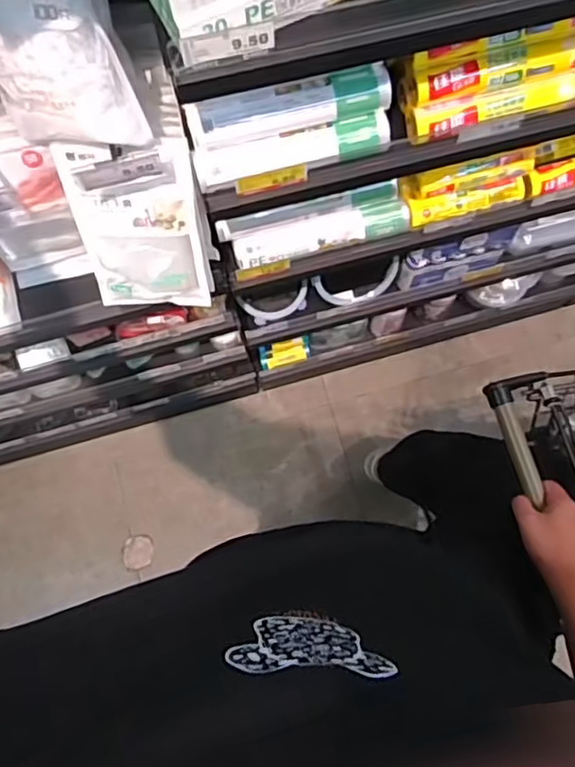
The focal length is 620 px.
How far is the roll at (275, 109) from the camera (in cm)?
76.9
